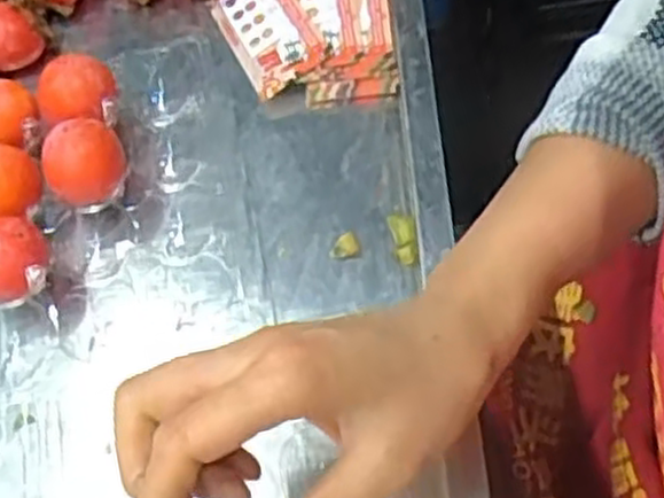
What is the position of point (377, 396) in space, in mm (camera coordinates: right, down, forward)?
(16, 52, 315)

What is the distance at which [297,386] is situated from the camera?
307mm

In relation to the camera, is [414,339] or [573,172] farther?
[573,172]

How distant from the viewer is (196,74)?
532mm

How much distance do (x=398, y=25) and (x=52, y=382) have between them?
0.279 m

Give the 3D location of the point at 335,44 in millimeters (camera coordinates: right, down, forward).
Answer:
(2, -121, 523)

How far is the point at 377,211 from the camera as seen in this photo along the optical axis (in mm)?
486

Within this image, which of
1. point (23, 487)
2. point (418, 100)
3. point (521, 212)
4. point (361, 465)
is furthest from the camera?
point (418, 100)

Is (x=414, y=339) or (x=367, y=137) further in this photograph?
(x=367, y=137)

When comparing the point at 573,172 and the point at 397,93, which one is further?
the point at 397,93

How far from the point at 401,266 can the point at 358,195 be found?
0.051 metres

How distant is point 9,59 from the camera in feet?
1.802

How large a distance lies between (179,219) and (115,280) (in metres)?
0.049

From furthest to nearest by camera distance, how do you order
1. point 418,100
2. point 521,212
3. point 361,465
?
point 418,100 > point 521,212 > point 361,465

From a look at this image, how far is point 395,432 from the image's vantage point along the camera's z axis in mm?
314

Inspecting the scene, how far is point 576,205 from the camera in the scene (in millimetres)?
364

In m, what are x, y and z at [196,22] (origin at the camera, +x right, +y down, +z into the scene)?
(-0.090, -0.150, 0.587)

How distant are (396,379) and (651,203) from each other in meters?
0.157

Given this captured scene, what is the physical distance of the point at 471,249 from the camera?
36.7 centimetres

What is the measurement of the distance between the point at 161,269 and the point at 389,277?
4.88 inches

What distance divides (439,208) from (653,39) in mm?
133

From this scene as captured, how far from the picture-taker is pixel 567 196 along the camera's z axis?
366 mm

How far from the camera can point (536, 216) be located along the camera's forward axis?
0.362 meters
